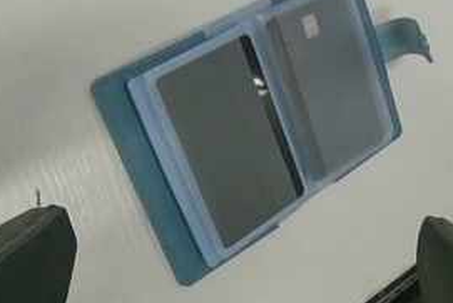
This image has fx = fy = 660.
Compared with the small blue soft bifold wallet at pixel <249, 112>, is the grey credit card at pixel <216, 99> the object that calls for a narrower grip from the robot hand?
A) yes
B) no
A
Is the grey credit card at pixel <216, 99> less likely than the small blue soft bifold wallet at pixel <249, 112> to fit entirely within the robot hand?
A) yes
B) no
B
